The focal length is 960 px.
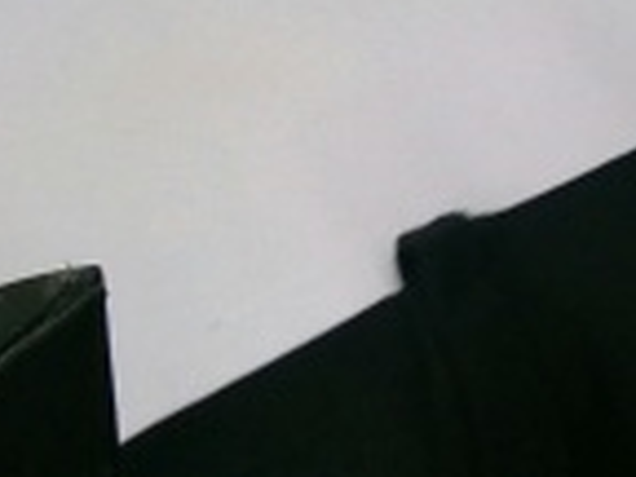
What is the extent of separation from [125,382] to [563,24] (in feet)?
0.45

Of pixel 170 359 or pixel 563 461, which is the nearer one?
pixel 563 461

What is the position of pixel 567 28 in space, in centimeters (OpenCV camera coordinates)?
(6.4, -5.4, 23.9)

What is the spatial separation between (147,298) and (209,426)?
40 millimetres

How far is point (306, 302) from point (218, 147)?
0.175ft

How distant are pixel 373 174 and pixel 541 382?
70mm

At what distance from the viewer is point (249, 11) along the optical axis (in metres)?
0.27

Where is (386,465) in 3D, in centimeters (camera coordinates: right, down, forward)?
(1.4, 4.5, 19.0)

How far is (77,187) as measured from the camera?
257 millimetres

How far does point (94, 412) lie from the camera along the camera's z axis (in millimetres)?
88

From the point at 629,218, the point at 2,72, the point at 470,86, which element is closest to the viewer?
the point at 629,218

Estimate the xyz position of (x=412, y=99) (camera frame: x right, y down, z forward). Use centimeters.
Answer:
(2.4, -3.5, 24.1)

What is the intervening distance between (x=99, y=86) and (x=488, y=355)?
13.9cm

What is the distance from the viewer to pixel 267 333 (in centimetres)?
21.8

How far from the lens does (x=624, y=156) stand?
21.4 centimetres

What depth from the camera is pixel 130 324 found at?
230 mm

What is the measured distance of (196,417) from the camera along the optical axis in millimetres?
208

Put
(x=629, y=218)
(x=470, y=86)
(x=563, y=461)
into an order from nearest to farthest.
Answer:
(x=563, y=461) → (x=629, y=218) → (x=470, y=86)

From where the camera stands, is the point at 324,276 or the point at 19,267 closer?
the point at 324,276

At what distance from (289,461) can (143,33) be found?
139 millimetres

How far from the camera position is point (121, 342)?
22.8 cm

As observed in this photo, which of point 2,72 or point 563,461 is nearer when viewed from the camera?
point 563,461

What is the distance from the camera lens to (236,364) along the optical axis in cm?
21.6
